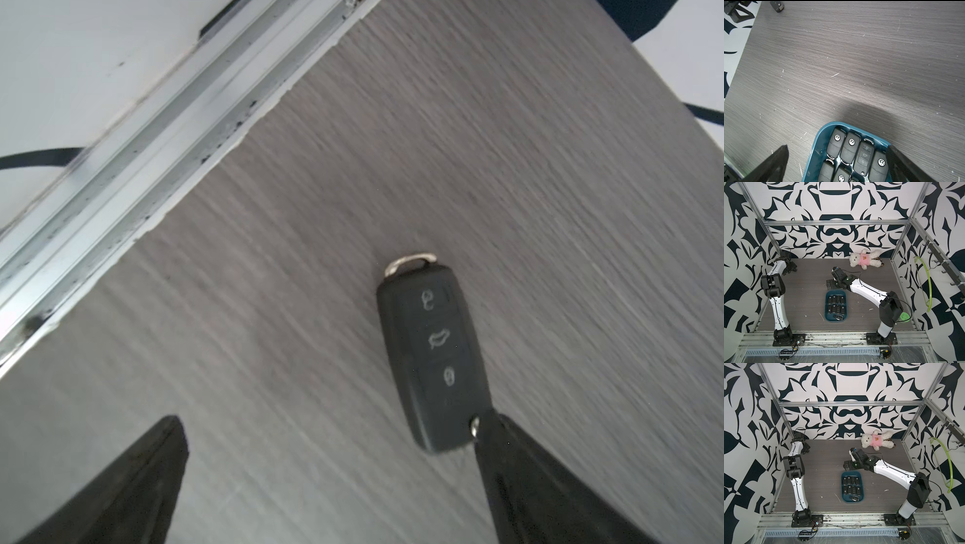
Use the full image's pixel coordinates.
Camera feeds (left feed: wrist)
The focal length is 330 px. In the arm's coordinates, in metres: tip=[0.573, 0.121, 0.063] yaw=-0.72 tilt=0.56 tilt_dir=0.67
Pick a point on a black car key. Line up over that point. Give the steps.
Black car key: at (433, 359)
Going straight down, the gripper lands at: (314, 387)
Offset right in the image: about 0.043 m
Offset up in the image: about 0.015 m
Image right, in the arm's axes = (cos(yaw), sin(yaw)) = (cos(-0.72), sin(-0.72)) = (0.752, -0.659)
Image up, in the arm's axes = (-sin(yaw), cos(yaw)) = (0.659, 0.752)
Move = offset right * image right + offset up * image up = 0.043 * (0.752, -0.659) + 0.015 * (0.659, 0.752) = (0.042, -0.017) m
New position = tip + move = (0.573, 0.121) + (0.042, -0.017) = (0.615, 0.104) m
Length of the move = sqrt(0.042^2 + (-0.017)^2) = 0.045 m
Already lined up (within 0.02 m)? 0.045 >= 0.02, so no
